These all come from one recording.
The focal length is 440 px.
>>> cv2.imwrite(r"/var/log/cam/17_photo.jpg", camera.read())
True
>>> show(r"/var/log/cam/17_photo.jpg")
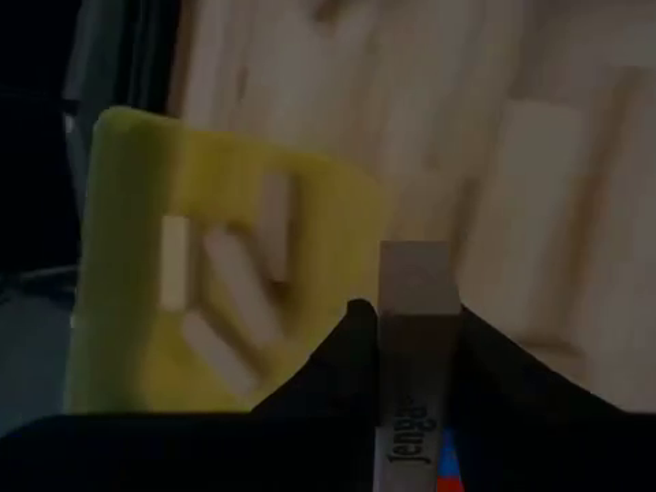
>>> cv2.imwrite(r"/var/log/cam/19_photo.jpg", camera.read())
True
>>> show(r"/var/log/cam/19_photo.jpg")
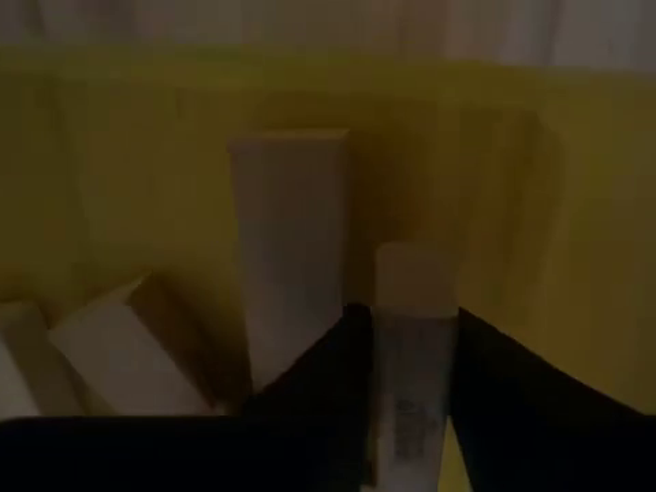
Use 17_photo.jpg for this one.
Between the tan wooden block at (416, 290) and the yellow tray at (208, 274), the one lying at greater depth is the yellow tray.
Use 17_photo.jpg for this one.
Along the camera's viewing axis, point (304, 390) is 65 mm out.
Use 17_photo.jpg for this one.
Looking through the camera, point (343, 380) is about 67 mm away.
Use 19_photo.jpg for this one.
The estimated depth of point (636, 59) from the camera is 95 mm.
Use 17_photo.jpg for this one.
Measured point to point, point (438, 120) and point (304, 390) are 235 mm apart.
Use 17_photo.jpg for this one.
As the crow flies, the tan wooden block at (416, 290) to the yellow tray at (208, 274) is 276 mm.
